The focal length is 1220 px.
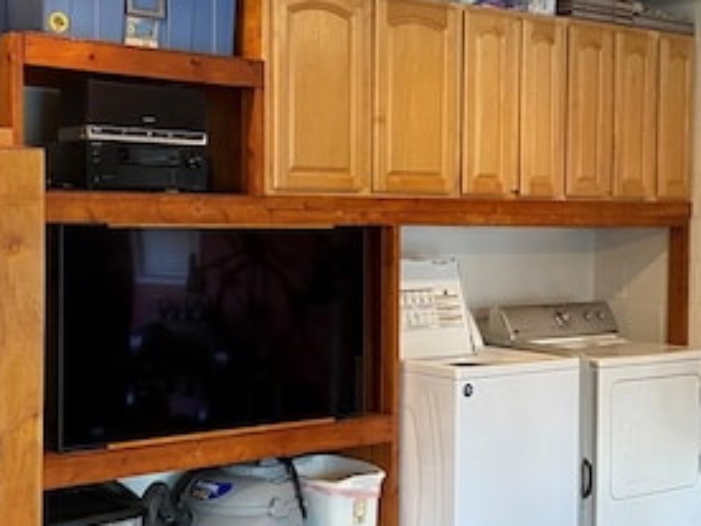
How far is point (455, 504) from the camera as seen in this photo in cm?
443

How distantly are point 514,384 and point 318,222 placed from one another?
98 cm

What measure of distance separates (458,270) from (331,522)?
1243 mm

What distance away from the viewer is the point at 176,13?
405cm

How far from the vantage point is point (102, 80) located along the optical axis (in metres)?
4.02

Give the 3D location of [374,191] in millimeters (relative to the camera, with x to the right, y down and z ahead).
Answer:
(87, -259, 4454)

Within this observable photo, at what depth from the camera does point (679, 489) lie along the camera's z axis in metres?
5.24

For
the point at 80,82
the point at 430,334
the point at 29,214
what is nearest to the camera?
the point at 29,214

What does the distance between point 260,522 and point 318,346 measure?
66 cm

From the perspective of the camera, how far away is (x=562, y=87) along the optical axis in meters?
5.08

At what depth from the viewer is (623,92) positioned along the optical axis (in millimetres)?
5312

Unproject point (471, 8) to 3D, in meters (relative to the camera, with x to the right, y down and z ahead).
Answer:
(0.47, -0.98, 4.75)

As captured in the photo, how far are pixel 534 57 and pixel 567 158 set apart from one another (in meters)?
0.45

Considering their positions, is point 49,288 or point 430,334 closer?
point 49,288

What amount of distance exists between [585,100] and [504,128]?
493 millimetres

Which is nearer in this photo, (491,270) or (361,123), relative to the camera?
(361,123)

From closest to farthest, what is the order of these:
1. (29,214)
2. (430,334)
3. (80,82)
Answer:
1. (29,214)
2. (80,82)
3. (430,334)

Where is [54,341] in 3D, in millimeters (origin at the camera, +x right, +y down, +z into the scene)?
(-904, 240, 3712)

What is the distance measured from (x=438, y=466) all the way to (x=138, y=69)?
179 cm

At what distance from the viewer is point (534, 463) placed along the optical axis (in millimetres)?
4667

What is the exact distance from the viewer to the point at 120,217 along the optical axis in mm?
3848

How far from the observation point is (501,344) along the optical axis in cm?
521
